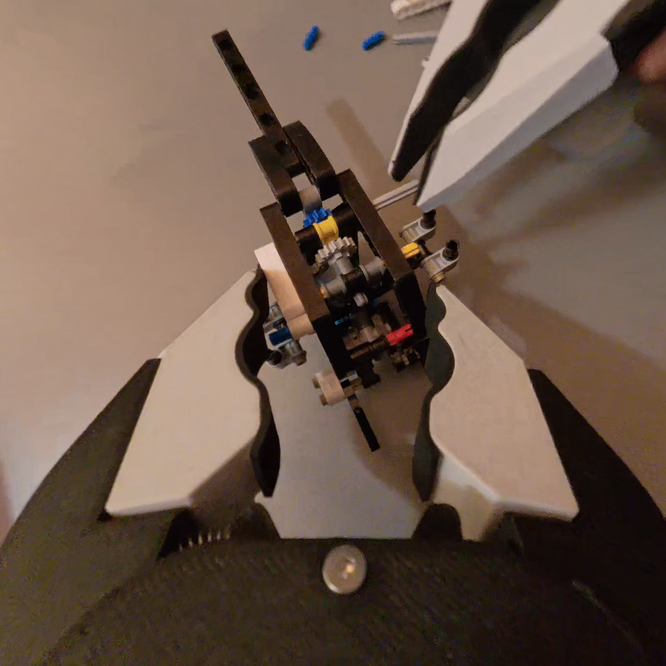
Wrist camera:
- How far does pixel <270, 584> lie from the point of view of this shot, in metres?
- 0.051 m.
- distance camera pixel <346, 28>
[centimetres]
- 23.6 cm.
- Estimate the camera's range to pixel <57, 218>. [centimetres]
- 23.9 cm.
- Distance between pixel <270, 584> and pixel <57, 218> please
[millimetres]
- 271 mm.
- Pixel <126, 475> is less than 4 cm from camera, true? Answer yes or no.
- No.
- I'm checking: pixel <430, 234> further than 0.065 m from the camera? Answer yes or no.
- Yes.
